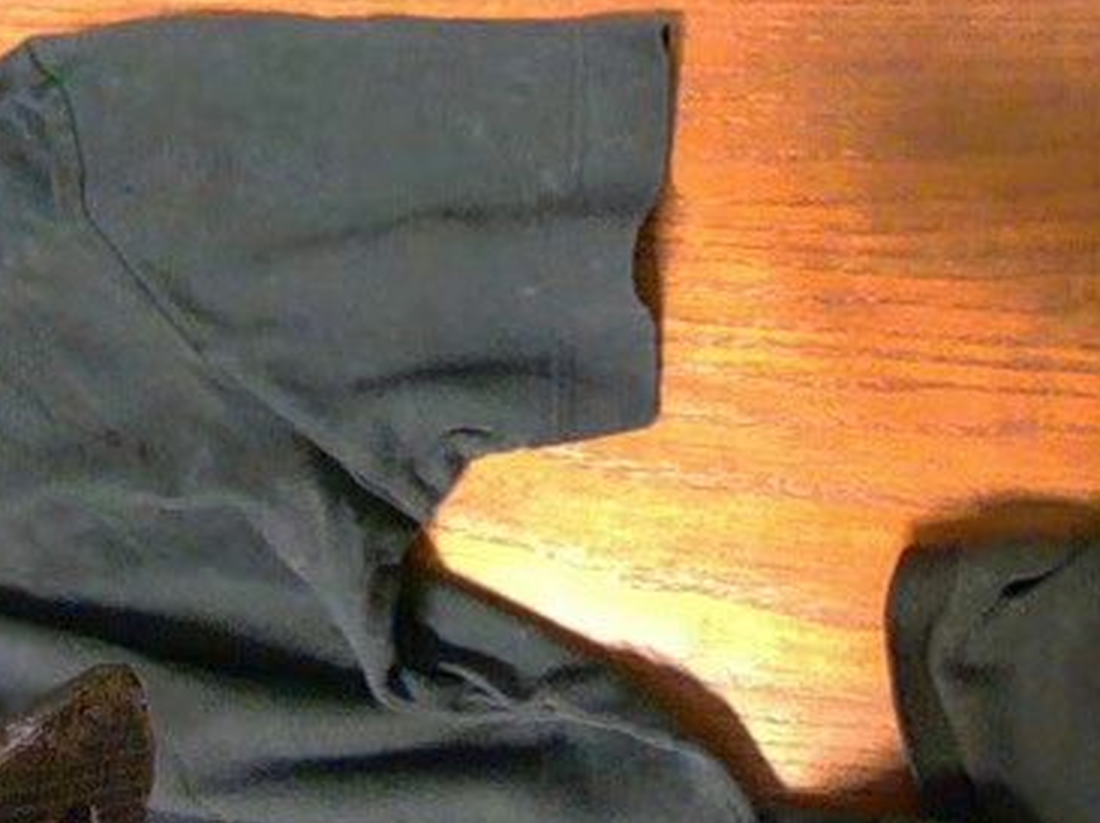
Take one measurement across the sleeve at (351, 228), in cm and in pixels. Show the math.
Physical size ≈ 12.6 cm
Edges: (351, 22), (351, 470)
Apparent size = 470 - 22 = 448 px
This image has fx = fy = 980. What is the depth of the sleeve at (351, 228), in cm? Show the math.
Depth = focal length * physical size / apparent size = 980 * 12.6 / 448 = 27.6 cm
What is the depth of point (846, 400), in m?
0.242
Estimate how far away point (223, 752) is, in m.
0.260
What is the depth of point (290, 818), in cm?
25.5
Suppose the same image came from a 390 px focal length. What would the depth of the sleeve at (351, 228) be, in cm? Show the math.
Depth = focal length * physical size / apparent size = 390 * 12.6 / 448 = 11.0 cm
